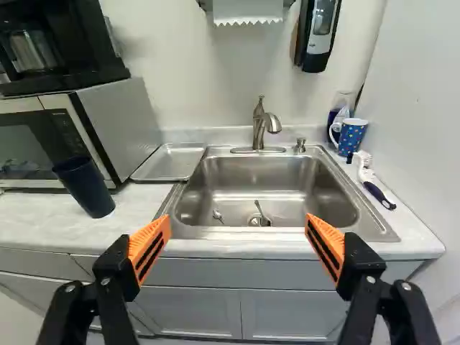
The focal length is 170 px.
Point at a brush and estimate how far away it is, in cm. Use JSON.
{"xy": [374, 186], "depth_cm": 51.8}
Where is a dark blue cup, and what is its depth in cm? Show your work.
Pixel: (85, 189)
Endpoints: (67, 159), (108, 214)
Size in pixels = sqrt((108 - 67)**2 + (214 - 159)**2) = 69 px
True size ~ 18.0 cm
Distance = focal length * true size / size in pixels = 170 * 18.0 / 69 = 44.3 cm
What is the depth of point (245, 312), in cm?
61.9
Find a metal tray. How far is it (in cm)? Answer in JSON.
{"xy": [170, 162], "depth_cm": 75.1}
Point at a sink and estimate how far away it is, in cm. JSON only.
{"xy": [251, 189], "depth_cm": 84.6}
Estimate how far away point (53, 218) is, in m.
0.506
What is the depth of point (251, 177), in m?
0.822
